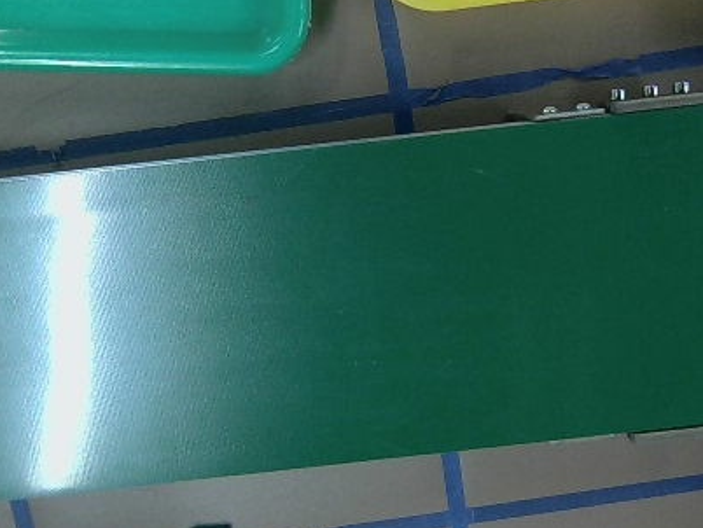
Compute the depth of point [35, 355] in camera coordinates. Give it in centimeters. 38.4
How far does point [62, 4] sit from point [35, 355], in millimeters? 174
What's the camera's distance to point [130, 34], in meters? 0.411
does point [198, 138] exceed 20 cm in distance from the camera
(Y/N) Y
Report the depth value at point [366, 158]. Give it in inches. 13.9
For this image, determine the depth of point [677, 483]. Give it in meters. 0.458
